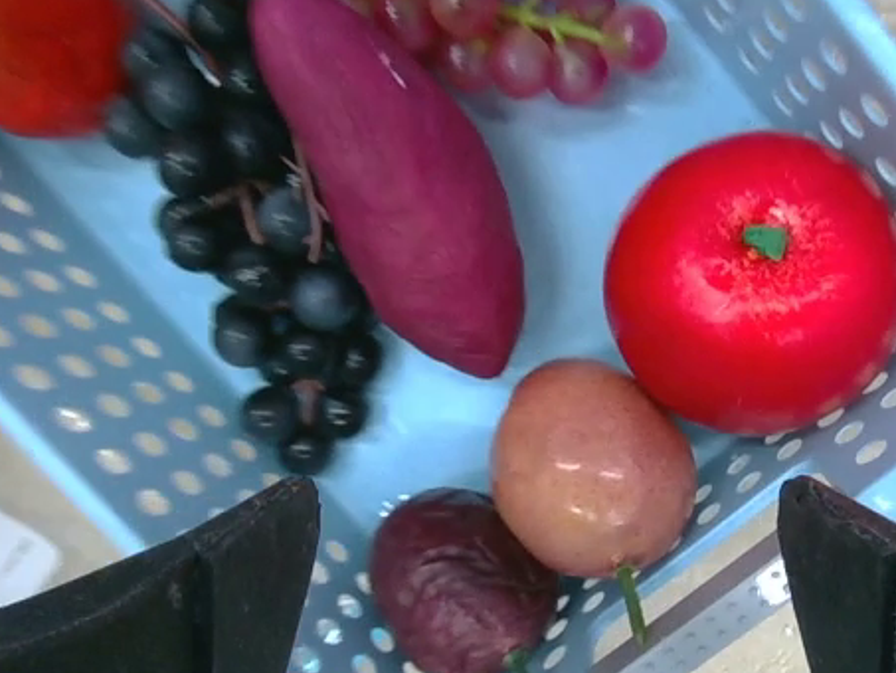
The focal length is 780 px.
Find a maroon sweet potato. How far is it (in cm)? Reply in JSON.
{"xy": [414, 198], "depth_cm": 19.9}
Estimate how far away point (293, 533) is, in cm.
13.5
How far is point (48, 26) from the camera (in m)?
0.204
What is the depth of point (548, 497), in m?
0.204
